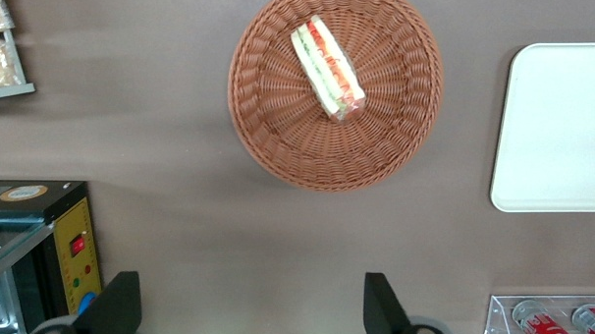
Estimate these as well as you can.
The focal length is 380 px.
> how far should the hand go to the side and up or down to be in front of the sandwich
6.9cm to the right / 11.0cm up
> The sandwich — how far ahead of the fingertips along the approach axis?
about 33.3cm
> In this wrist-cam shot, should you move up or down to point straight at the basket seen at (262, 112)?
up
